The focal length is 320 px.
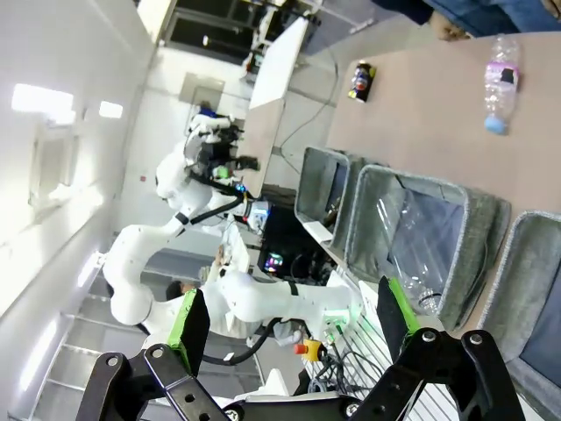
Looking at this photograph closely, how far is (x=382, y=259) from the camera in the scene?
0.653 m

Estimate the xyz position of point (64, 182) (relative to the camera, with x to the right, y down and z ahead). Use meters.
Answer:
(-2.217, -0.346, 2.745)

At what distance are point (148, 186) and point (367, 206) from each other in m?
5.748

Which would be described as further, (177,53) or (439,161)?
(177,53)

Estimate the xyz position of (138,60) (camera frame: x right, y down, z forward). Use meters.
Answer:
(-2.330, -2.553, 4.430)

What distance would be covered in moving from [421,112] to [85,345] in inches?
142.45

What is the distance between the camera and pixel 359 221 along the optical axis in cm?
63.8

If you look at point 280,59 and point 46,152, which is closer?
point 280,59

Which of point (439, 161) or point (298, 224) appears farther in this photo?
point (298, 224)

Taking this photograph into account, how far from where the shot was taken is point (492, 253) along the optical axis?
39.7cm

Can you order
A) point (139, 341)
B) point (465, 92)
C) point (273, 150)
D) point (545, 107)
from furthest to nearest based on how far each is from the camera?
point (139, 341)
point (273, 150)
point (465, 92)
point (545, 107)

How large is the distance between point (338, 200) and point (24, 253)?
8.412 feet

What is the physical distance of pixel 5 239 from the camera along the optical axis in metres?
1.730

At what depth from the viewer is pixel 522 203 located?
369mm

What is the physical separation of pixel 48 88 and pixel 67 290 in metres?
2.355

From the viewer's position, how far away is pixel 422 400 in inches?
23.87

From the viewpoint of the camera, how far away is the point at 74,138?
280.2cm

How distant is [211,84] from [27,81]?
14.258 ft

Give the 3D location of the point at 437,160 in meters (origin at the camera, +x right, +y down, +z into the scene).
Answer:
(0.304, -0.110, 0.563)

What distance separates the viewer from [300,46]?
1.732 meters

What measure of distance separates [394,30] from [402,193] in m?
2.155

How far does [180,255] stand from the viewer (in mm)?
5700

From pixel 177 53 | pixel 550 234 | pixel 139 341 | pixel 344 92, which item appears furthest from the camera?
pixel 177 53
